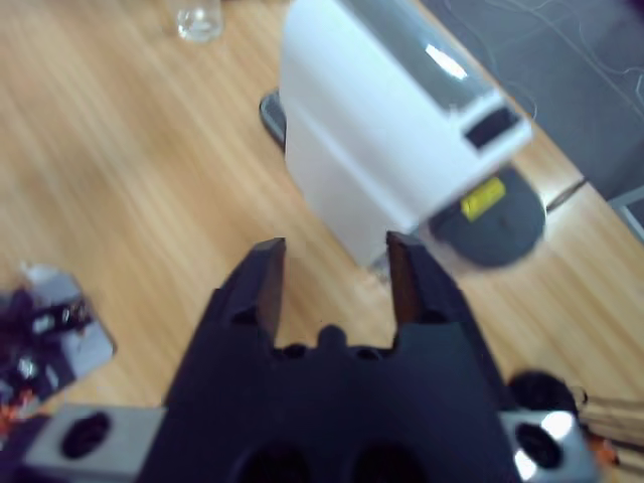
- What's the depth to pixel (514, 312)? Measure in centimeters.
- 40.4 centimetres from the camera.
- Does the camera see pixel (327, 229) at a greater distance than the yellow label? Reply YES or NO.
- YES.
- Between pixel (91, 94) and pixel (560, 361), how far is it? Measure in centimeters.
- 71.5 centimetres or so.
